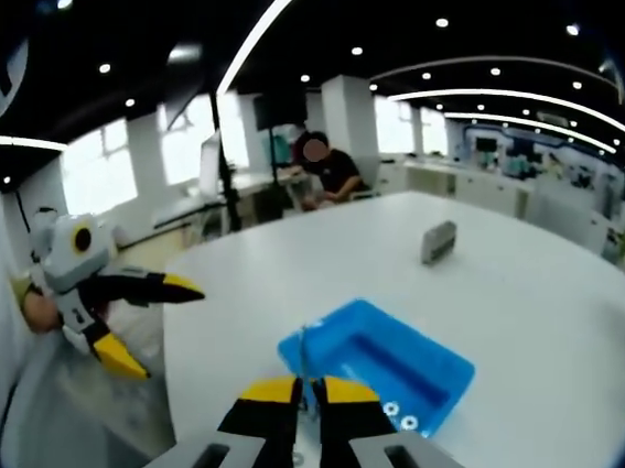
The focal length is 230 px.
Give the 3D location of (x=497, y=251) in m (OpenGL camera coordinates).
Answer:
(0.474, -0.028, -0.459)

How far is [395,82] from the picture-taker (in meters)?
3.903

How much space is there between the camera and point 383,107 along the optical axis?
15.237ft

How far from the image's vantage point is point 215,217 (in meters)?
2.117

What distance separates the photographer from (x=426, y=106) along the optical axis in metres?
5.145

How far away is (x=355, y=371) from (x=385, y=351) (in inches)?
1.74

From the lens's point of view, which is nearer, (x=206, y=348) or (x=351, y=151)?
(x=206, y=348)

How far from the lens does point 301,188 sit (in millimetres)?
2438

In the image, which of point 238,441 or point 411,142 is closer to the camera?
point 238,441

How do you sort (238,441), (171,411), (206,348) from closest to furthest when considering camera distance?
(238,441) < (171,411) < (206,348)

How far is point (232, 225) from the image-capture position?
94.6cm

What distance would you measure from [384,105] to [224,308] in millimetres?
5609

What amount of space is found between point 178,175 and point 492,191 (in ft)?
14.557

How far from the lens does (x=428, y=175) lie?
291.0cm

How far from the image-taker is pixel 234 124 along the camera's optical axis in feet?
12.052

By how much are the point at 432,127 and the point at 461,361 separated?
689.7 cm

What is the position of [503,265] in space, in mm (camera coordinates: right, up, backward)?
(433, -56, -396)

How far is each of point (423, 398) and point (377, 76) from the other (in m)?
4.537

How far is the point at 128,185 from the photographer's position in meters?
3.025

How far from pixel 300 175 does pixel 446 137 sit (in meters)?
5.581

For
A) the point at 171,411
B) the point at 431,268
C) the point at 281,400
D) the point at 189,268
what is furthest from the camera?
the point at 189,268

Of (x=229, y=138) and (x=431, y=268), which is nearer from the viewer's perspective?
(x=431, y=268)

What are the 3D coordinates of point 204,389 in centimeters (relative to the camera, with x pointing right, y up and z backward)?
(-13.0, -18.1, -21.0)
